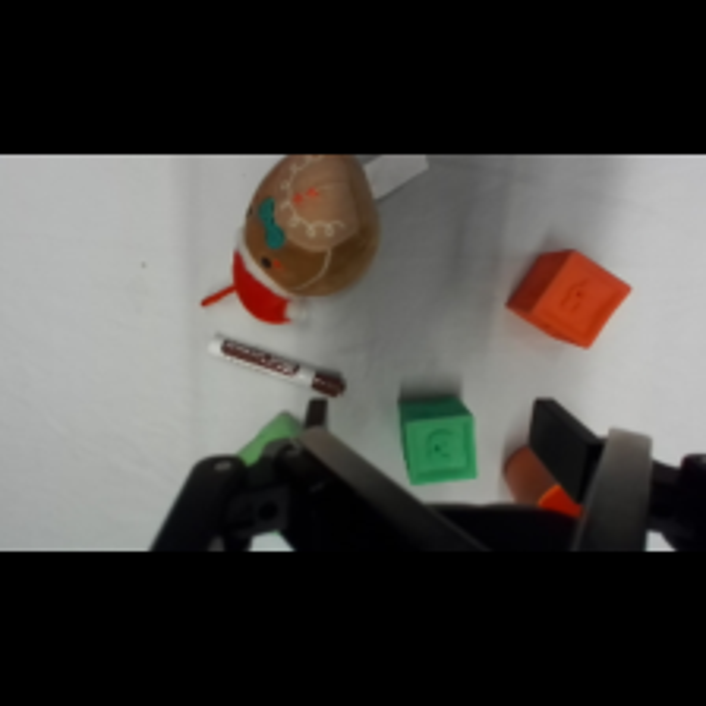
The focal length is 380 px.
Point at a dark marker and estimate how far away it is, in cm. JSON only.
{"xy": [278, 364], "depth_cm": 34.6}
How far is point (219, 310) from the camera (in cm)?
34.6
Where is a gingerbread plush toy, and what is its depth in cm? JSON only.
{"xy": [310, 225], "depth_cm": 25.3}
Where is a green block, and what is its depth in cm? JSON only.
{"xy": [436, 436], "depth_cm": 31.6}
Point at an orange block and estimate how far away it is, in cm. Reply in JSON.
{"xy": [568, 297], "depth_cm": 29.6}
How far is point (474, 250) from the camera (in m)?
0.337
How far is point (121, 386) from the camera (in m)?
0.360
